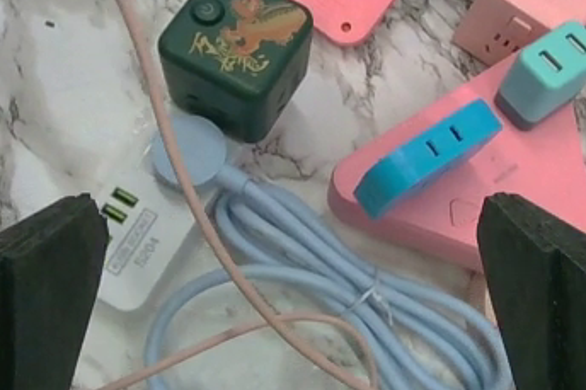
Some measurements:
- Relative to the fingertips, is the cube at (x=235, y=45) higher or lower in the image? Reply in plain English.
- The cube at (x=235, y=45) is higher in the image.
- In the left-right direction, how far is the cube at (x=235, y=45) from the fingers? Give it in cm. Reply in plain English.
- Something like 3.0cm to the left.
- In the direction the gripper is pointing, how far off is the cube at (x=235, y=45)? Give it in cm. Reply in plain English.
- 13.9cm or so.
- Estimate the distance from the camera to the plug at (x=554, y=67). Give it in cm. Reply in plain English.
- About 31.5cm from the camera.
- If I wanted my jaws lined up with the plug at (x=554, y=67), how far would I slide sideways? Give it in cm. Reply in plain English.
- It's 11.9cm to the right.
